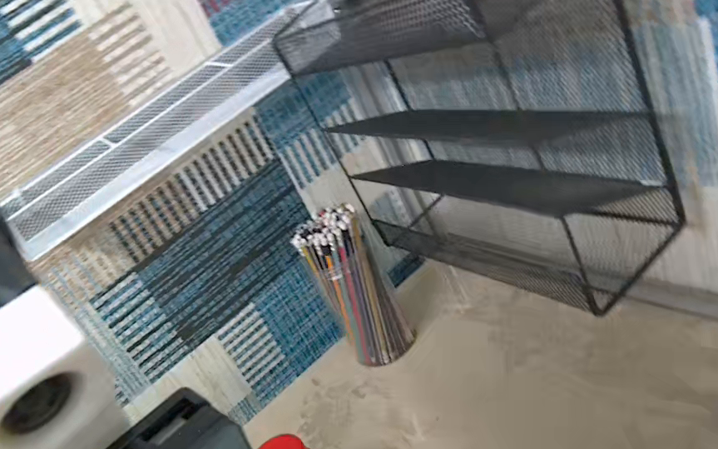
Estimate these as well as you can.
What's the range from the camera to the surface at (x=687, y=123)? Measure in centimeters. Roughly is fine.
Close to 55 centimeters.
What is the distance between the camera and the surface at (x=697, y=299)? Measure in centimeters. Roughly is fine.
Approximately 61 centimeters.
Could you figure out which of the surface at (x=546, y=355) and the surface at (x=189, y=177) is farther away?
The surface at (x=189, y=177) is the farther one.
